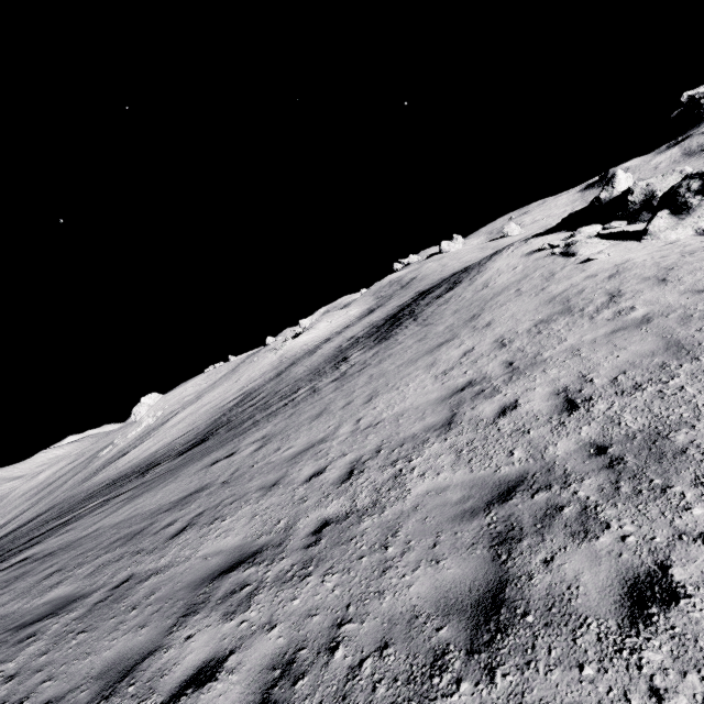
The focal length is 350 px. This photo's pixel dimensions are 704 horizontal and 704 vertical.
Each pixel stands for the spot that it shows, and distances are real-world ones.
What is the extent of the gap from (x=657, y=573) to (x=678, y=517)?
2.39 ft

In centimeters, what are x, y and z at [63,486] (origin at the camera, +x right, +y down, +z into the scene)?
(-3738, 1744, 4556)

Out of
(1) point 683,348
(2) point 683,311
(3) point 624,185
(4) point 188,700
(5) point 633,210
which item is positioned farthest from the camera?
(3) point 624,185

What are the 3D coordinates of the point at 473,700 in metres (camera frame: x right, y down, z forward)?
(0.83, 2.38, 2.40)

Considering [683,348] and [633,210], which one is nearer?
[683,348]

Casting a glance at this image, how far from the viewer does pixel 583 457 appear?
4.62 meters

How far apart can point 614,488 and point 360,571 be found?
299 centimetres

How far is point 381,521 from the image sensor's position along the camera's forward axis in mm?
5031

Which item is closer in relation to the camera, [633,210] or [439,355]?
[439,355]

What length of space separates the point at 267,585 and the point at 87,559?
7.04 meters

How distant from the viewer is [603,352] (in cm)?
710

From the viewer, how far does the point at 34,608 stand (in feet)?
23.1

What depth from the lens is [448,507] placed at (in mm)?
4719

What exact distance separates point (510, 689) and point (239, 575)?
156 inches

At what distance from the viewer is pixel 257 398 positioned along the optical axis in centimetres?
2683

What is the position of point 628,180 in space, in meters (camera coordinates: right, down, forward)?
(14.76, -9.13, 18.78)

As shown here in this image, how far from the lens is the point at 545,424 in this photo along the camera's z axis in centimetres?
568

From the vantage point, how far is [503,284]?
16203mm

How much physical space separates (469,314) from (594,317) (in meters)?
6.01

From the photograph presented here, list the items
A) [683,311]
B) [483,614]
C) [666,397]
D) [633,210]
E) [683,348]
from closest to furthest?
[483,614] < [666,397] < [683,348] < [683,311] < [633,210]

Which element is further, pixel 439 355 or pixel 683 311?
pixel 439 355

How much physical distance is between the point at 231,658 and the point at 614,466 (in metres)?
4.75

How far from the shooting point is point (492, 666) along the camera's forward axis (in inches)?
101
